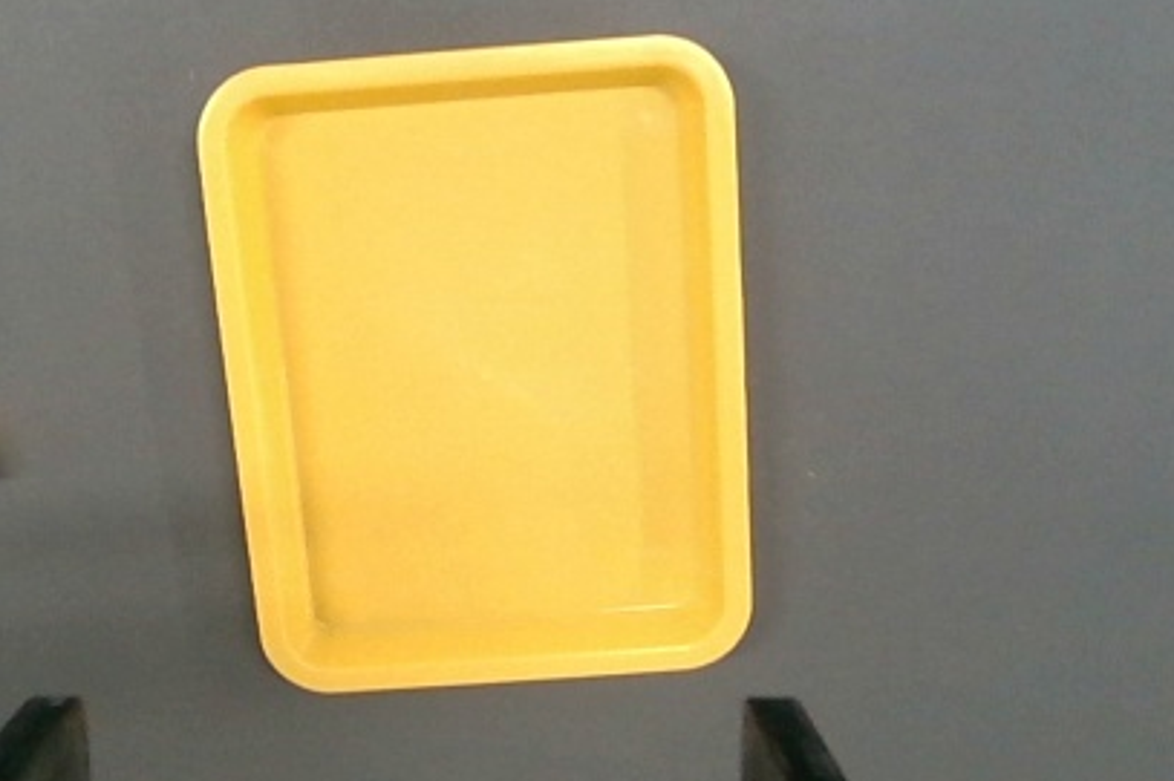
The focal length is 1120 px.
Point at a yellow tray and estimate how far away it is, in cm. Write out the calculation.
Pixel: (474, 252)
Edges: (460, 54), (508, 677)
Apparent size = √((508 − 460)² + (677 − 54)²) = 625 px
Real size ≈ 33.3 cm
Distance = focal length × real size ÷ apparent size = 1120 × 33.3 ÷ 625 = 59.7 cm
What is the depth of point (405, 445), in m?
0.61
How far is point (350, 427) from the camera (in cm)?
60.7
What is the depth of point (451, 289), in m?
0.59
